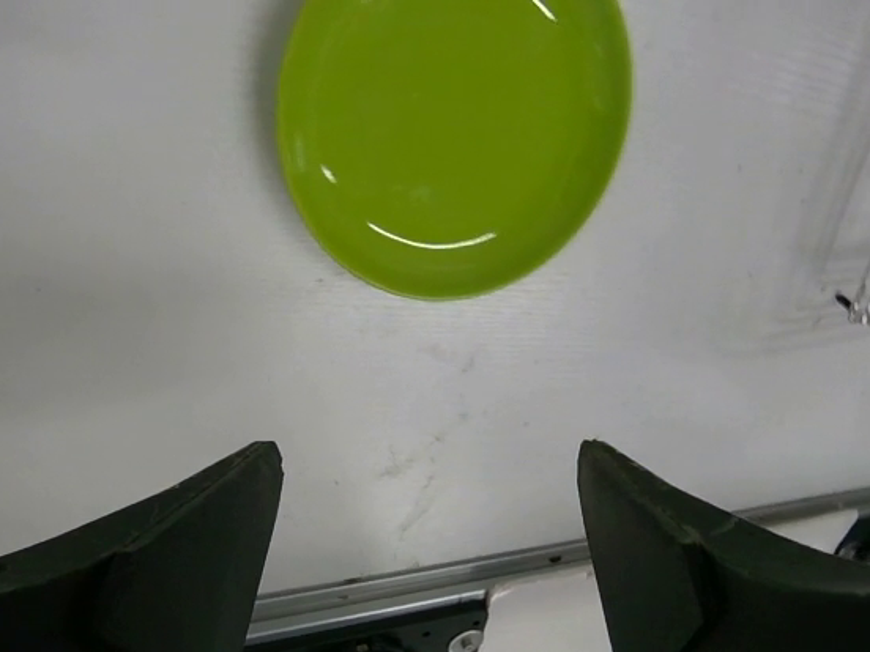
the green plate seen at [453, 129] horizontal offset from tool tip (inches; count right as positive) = 0.3
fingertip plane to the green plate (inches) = 6.4
